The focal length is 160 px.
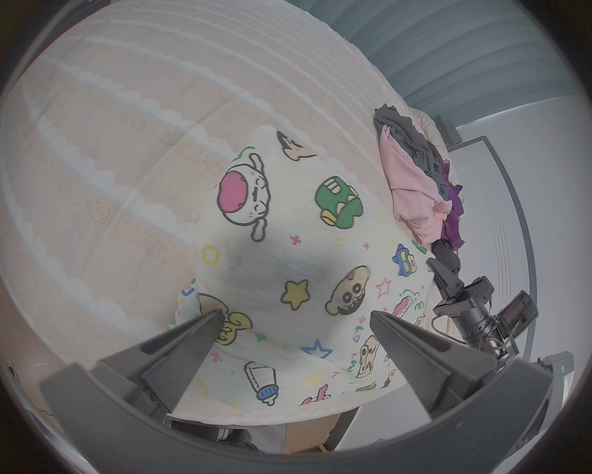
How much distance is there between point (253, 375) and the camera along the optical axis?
8.6 centimetres

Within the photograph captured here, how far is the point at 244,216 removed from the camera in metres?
0.09

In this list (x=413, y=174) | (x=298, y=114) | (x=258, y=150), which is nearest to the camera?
(x=258, y=150)

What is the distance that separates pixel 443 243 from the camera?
0.35m

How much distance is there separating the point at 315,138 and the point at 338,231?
0.429ft

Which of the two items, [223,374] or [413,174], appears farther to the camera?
[413,174]

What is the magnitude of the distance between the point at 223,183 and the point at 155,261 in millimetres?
70

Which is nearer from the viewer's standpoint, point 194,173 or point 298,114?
point 194,173

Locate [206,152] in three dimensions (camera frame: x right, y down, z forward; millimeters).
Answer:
(-74, -70, 113)

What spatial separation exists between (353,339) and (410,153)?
1.166 ft

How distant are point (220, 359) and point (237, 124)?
0.19m

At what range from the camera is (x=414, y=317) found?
0.587ft

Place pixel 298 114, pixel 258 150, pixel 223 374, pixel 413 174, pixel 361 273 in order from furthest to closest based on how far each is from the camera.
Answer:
pixel 413 174, pixel 298 114, pixel 361 273, pixel 258 150, pixel 223 374

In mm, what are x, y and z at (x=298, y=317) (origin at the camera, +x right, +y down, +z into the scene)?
(2, 54, 101)

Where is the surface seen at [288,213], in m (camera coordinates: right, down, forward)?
(-0.005, -0.016, 0.106)

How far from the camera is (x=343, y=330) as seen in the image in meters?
0.12

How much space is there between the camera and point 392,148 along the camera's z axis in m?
0.24

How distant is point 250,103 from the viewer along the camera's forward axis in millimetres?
139

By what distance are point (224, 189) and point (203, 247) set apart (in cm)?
3.7

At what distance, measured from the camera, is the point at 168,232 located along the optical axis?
93mm

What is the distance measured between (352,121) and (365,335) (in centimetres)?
32.3

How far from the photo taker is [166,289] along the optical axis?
3.39 inches

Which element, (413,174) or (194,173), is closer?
(194,173)
